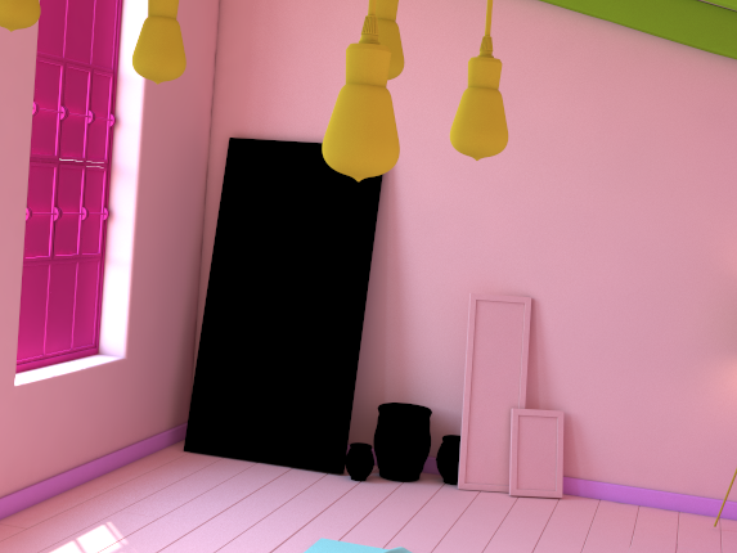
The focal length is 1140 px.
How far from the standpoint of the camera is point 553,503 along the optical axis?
736cm

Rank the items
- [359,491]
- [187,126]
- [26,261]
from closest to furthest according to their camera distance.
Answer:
[26,261] < [359,491] < [187,126]

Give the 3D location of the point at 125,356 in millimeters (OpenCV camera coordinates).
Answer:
(-1562, 515, 7334)

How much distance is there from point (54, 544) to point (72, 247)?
194cm

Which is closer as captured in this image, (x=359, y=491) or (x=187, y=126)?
(x=359, y=491)

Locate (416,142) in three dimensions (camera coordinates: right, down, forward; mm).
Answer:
(326, -921, 7783)

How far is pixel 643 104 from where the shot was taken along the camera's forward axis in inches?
289

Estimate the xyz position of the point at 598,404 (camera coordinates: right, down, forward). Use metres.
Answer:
(1.51, 0.84, 7.53)

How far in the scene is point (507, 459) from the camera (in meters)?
7.53

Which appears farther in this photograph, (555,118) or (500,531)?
(555,118)

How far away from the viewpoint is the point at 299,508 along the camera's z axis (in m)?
6.77

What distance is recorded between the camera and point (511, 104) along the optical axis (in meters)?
7.58

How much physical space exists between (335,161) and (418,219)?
637 cm

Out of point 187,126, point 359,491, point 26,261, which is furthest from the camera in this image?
point 187,126

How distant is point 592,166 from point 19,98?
11.9 feet

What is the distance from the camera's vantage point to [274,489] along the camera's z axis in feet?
23.4

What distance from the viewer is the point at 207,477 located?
7288 mm

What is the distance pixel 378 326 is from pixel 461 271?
2.28ft

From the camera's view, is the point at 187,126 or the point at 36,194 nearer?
the point at 36,194

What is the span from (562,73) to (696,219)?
1.28 meters

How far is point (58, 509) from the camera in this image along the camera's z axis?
20.9 feet

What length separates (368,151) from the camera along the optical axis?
1437 millimetres

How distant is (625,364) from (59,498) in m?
3.63
